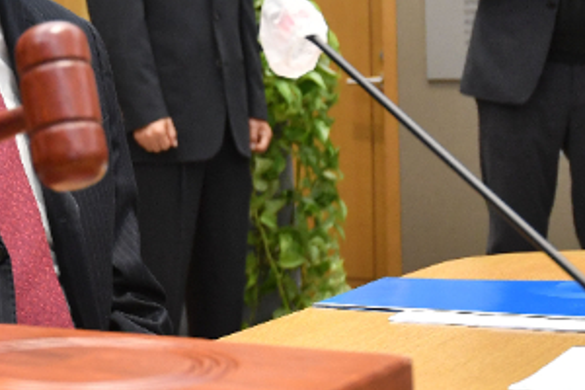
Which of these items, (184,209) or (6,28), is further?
(184,209)

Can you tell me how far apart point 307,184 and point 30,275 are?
2996mm

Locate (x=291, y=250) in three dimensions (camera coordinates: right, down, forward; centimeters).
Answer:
(-1, 17, 398)

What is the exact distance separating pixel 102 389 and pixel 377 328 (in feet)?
2.46

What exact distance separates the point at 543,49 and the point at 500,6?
0.50 feet

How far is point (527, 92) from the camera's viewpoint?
316cm

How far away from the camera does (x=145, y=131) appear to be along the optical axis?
3359 mm

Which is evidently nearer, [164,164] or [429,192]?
[164,164]

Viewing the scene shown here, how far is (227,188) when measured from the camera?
3.60 meters

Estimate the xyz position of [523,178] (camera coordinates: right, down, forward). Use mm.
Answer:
(578, -45, 3254)

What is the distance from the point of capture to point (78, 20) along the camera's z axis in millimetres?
1514

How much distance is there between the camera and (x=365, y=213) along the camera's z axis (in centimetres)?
487

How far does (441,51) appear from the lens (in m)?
4.64

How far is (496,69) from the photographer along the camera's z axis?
3.19 metres

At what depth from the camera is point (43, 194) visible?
4.09ft

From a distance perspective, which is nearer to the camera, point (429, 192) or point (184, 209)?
point (184, 209)

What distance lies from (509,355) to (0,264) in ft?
1.56

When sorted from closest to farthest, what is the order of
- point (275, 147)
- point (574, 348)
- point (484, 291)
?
point (574, 348) < point (484, 291) < point (275, 147)

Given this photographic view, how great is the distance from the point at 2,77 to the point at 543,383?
63 cm

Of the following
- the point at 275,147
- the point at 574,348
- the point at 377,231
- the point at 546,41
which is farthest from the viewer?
the point at 377,231

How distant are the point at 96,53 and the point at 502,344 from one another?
1.90 ft

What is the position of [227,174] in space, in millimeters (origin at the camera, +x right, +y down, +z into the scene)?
(-188, -59, 3593)

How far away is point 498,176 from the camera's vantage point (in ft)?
10.8
